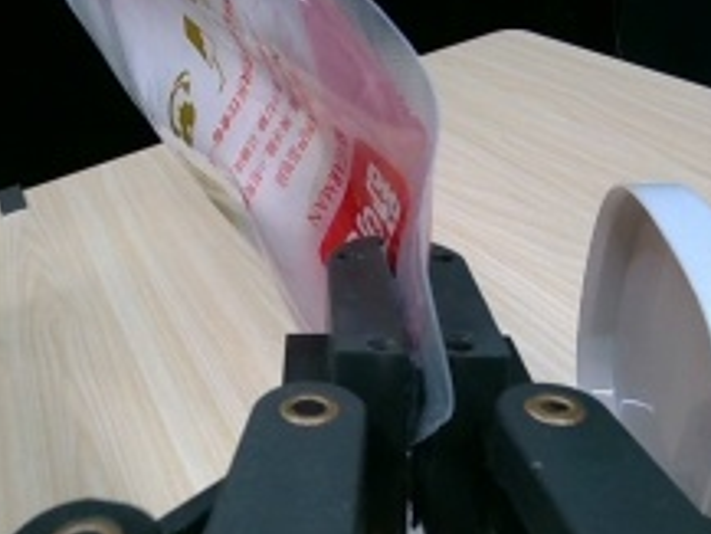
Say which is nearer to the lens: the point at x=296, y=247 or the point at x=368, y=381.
the point at x=368, y=381

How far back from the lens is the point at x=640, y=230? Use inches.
6.5 inches

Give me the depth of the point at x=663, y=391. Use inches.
6.5 inches

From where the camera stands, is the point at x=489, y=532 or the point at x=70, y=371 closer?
the point at x=489, y=532

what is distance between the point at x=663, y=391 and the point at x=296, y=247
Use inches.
3.5 inches

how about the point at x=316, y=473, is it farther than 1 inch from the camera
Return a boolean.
true

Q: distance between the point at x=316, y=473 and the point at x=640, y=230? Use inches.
5.0 inches

